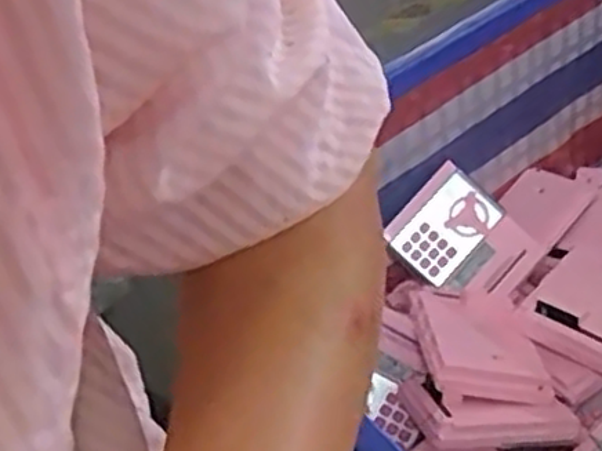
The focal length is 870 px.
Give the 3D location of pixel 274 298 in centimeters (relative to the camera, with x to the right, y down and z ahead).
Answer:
(-0.9, 2.6, 31.9)

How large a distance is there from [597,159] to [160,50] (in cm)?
108.1

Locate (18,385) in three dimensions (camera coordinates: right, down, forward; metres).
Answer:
(-0.069, 0.040, 0.231)

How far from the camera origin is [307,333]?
311mm

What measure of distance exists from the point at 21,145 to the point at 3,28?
0.090 feet

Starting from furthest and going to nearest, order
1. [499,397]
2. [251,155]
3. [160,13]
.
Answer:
[499,397] > [251,155] > [160,13]

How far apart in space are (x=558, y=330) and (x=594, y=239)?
21.0 centimetres

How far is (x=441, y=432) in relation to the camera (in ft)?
2.716

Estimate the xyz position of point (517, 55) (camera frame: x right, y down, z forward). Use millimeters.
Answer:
(252, -199, 990)

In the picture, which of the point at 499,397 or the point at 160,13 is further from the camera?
the point at 499,397

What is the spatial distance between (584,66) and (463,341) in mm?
471

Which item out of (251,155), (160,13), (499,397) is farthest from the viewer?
(499,397)

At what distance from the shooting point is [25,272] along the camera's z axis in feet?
0.739

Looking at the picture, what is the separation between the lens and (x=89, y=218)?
23.9 centimetres

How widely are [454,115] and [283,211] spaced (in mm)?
732

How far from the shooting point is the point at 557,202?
1117 mm

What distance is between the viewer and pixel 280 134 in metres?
0.313

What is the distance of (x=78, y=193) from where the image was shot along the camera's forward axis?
0.763ft

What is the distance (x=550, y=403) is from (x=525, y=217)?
1.015 feet

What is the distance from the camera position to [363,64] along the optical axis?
34.9 cm

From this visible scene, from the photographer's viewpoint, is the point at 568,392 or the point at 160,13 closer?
the point at 160,13

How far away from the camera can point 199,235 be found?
31.9 centimetres
